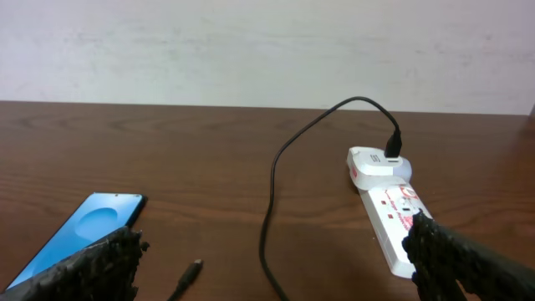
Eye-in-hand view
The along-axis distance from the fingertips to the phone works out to 19 cm.
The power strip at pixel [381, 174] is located 27 cm from the end effector's fingertips.
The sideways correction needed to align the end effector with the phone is 19 cm left.
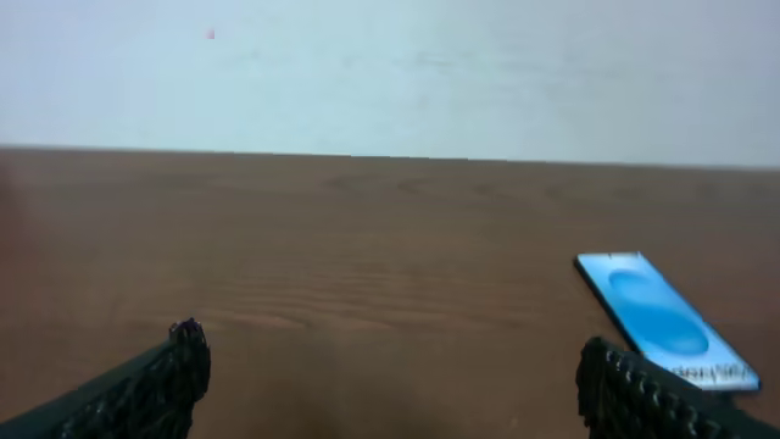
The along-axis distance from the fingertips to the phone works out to 18 cm.
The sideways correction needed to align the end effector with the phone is 21 cm right.
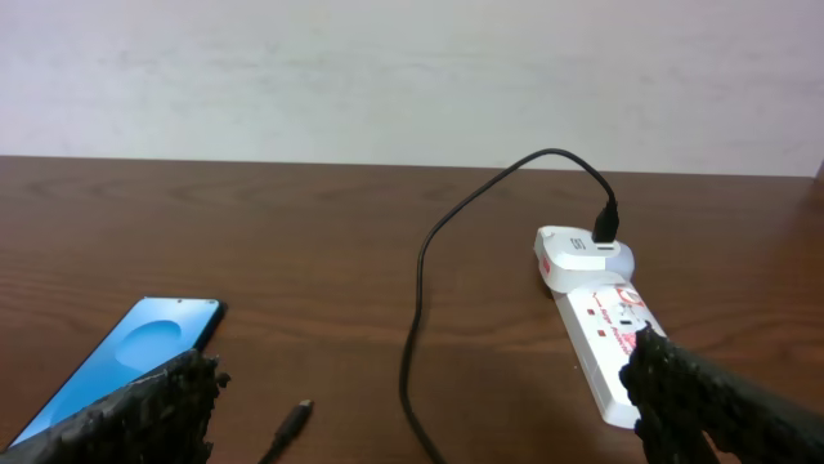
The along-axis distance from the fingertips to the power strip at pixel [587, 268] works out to 21 cm.
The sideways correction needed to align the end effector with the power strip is 14 cm right.
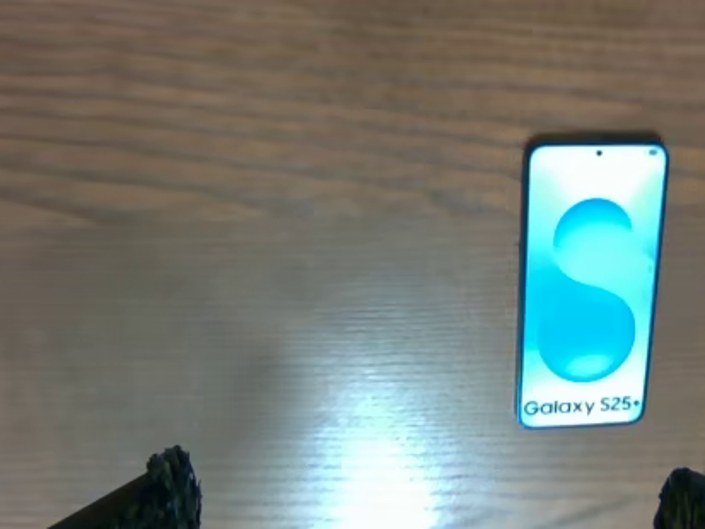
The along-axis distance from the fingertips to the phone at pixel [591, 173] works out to 21 cm.
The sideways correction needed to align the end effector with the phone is 8 cm right.
